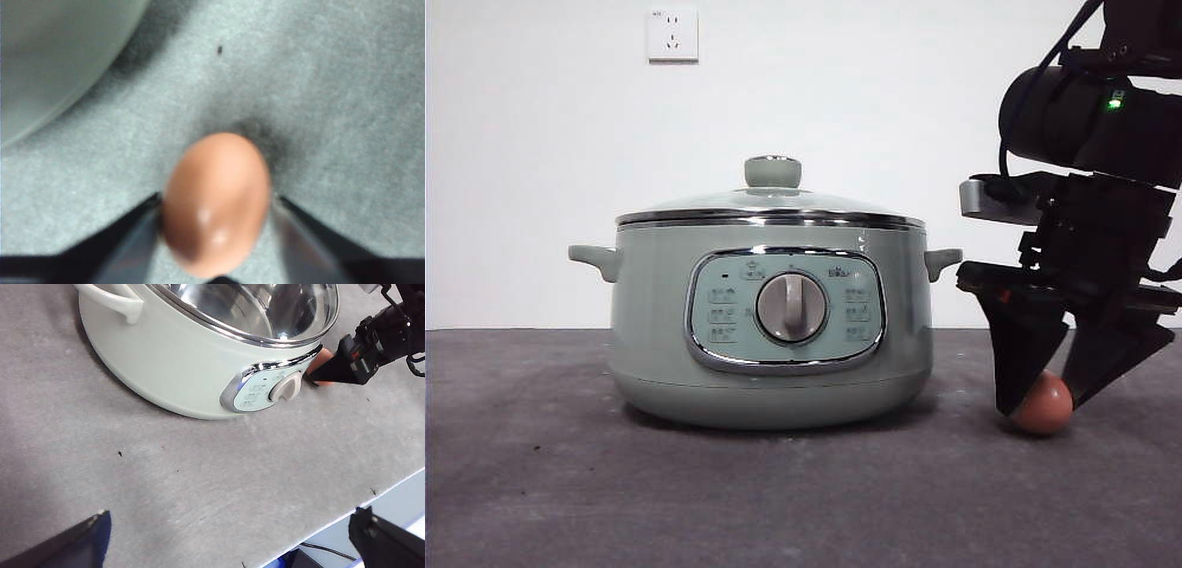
**Question:** Tell me the sideways distance I'd have to cover to line up with the pot at (172, 345).
**Answer:** 4.9 centimetres to the left

**Question:** Operator here: in the gripper camera, should I jog up or down to aim at the pot at (172, 345)?
**Answer:** Up

**Question:** What's the remaining forward stroke to the pot at (172, 345)?
**Answer:** 18.5 centimetres

